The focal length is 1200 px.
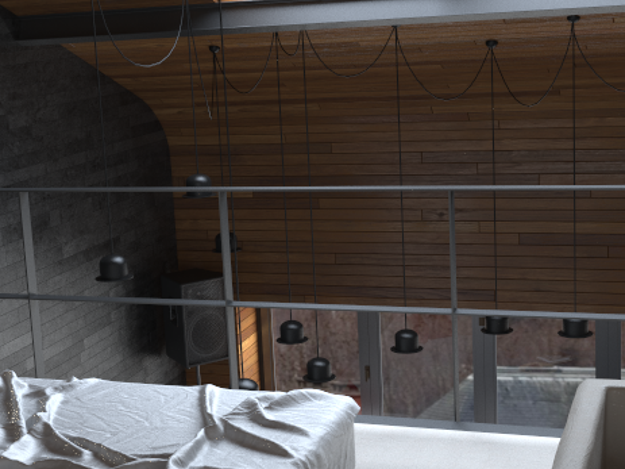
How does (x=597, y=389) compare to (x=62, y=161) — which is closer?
(x=597, y=389)

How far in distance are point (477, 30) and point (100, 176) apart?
297 centimetres

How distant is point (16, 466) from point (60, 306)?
5.63m

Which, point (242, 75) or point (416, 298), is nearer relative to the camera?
point (242, 75)

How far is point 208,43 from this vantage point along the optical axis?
7932 mm

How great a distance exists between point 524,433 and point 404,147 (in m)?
4.93

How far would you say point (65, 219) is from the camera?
323 inches

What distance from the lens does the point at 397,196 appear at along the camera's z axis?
935cm

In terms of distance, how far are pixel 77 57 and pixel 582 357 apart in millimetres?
4568

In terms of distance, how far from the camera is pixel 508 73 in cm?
821

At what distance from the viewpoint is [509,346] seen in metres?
9.80

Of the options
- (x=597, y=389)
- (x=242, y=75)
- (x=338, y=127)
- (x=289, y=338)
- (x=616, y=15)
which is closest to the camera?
(x=597, y=389)

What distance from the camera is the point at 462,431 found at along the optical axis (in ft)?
14.9

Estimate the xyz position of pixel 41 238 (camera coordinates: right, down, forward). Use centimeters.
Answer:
(-181, 3, 789)

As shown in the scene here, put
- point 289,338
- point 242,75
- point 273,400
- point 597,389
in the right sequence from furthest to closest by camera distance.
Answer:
point 242,75 > point 289,338 > point 597,389 > point 273,400

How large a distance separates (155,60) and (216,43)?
24.5 inches

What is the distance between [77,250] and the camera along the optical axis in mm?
8367

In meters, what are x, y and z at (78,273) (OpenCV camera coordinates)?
(-1.66, 0.28, 8.40)

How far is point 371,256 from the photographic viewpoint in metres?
9.50

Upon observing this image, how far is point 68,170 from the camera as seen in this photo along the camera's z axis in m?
8.23

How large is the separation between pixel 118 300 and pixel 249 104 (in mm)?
4385

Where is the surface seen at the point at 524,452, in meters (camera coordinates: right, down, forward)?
(0.75, 0.77, 4.33)

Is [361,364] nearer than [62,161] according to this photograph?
No
